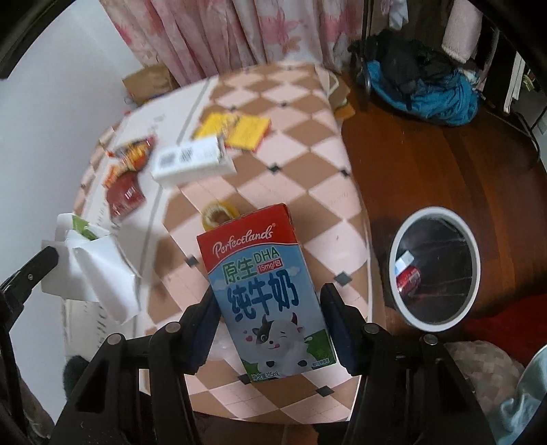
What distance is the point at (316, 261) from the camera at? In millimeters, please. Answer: 200 mm
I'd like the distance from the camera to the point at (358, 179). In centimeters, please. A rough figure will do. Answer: 67 cm
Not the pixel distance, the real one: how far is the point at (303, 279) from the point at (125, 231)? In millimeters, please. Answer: 288 mm
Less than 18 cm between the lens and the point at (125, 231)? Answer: No
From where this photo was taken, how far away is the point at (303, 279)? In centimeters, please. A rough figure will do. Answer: 9 cm
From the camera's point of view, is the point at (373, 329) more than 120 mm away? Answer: No
